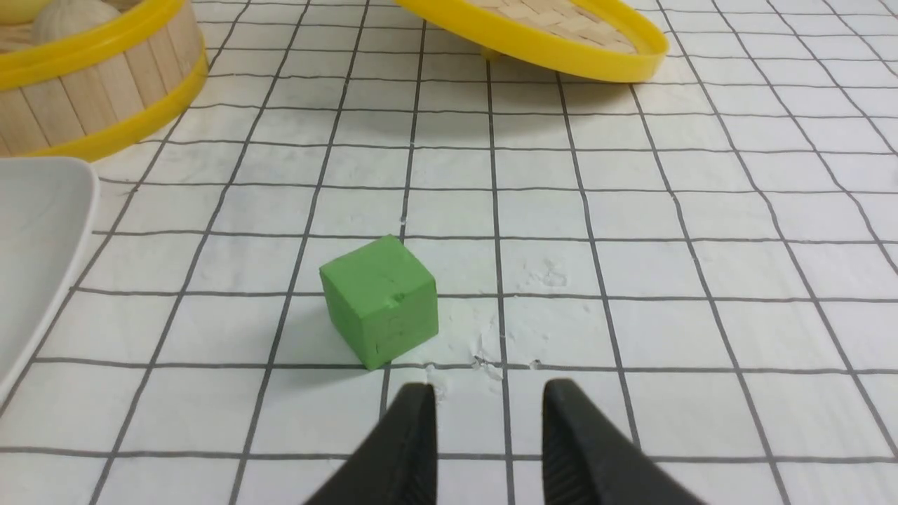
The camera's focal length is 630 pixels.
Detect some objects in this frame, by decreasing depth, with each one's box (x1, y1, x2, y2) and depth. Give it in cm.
- yellow wooden steamer basket: [396, 0, 669, 83]; 45.7 cm
- yellow wooden steamer basket: [0, 0, 208, 161]; 34.6 cm
- white bowl: [0, 158, 98, 402]; 31.5 cm
- green cube: [319, 236, 438, 370]; 24.2 cm

